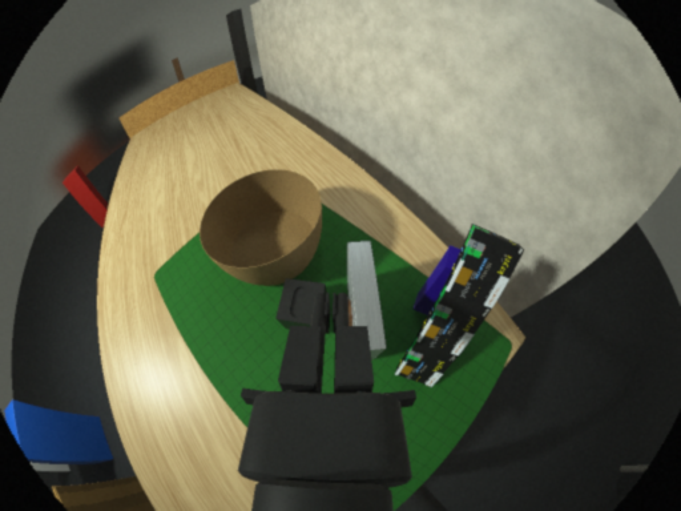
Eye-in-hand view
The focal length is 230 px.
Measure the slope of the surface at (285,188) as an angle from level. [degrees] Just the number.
82

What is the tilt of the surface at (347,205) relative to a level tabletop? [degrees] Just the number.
0

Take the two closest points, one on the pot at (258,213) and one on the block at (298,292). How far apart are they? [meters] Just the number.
0.011

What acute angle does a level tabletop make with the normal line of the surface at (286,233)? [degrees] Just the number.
90

